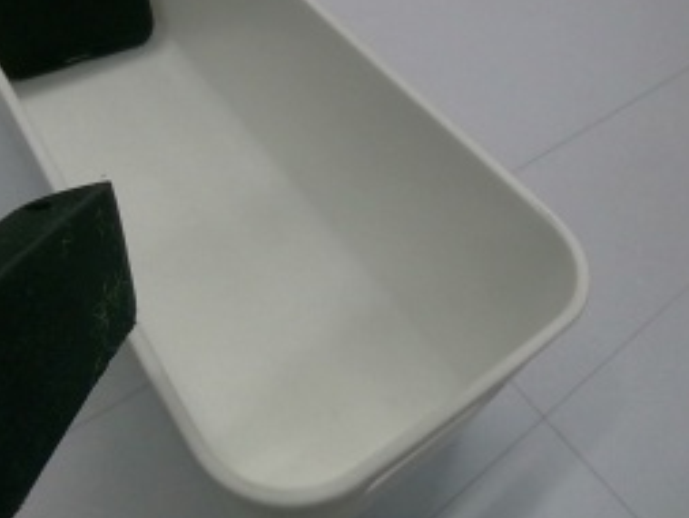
lens-to-point (306, 159) distance	236 mm
larger camera distance point (88, 200) or point (589, 314)	Point (589, 314)
greater camera distance (point (518, 257), point (63, 132))	Point (63, 132)
